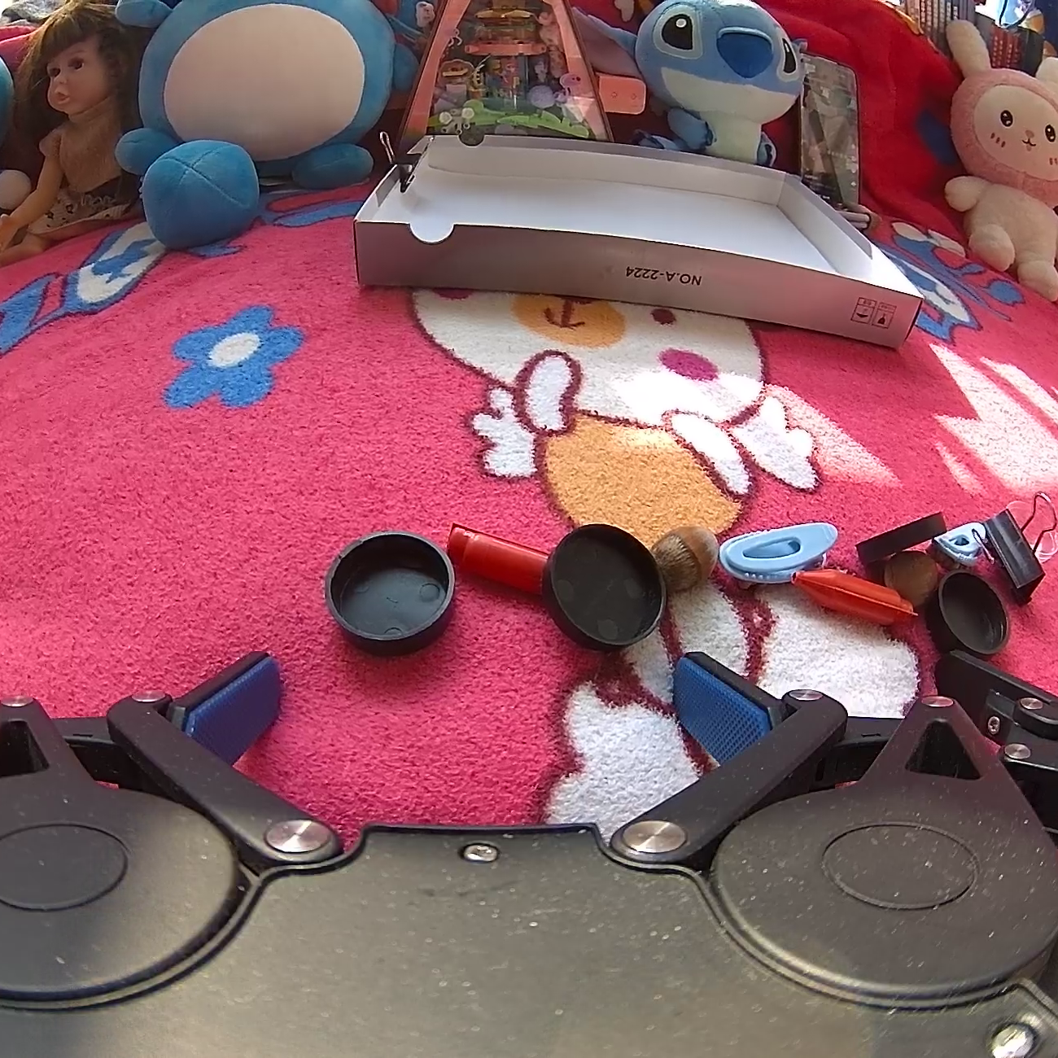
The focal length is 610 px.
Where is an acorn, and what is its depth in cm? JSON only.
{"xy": [685, 556], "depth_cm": 16.2}
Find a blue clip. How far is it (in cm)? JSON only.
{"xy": [777, 552], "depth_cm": 16.5}
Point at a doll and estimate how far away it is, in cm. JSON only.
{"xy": [69, 131], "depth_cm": 34.7}
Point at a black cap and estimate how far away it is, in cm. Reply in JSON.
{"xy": [391, 592], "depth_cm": 15.9}
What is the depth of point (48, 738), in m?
0.069
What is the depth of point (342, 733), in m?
0.138
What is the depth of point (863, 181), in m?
0.461
